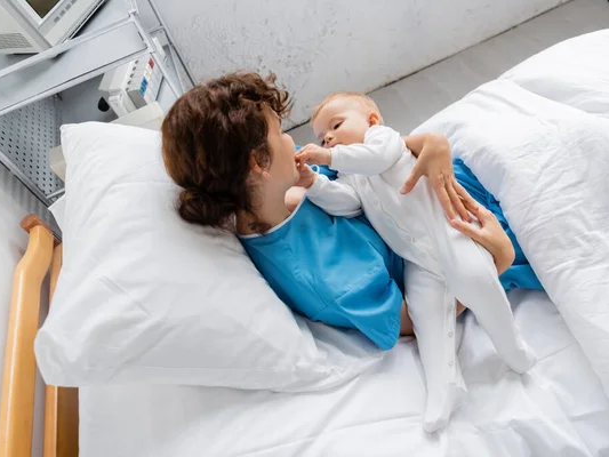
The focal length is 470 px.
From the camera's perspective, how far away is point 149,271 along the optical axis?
788 millimetres

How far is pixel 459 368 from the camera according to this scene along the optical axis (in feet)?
2.95

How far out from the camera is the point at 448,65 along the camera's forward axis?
2262 millimetres

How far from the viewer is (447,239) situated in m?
0.91

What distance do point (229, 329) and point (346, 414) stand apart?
254 mm

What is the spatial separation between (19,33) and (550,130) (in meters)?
1.32

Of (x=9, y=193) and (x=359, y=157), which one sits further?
(x=9, y=193)

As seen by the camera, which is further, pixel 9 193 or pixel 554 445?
pixel 9 193

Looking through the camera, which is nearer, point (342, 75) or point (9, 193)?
point (9, 193)

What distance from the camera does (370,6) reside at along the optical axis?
6.54 ft

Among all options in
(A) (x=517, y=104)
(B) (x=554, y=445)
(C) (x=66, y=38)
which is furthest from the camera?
(C) (x=66, y=38)

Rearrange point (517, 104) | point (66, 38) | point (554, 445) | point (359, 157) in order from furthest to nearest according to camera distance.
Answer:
point (66, 38)
point (517, 104)
point (359, 157)
point (554, 445)

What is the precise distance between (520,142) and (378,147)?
322mm

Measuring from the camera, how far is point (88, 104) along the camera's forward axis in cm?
157

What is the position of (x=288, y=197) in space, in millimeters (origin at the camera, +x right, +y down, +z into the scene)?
(-35, -70, 1052)

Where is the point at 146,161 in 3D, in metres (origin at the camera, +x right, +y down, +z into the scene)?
(-0.31, -0.13, 0.95)

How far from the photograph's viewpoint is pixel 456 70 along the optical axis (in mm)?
2226

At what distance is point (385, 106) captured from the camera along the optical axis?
217cm

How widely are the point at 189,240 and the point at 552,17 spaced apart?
233 centimetres

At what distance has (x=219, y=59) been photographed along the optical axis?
193 centimetres

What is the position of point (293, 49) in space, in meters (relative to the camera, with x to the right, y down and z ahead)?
(-0.05, -0.75, 1.99)

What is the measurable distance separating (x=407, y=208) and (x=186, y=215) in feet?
1.46

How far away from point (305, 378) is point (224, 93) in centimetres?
53
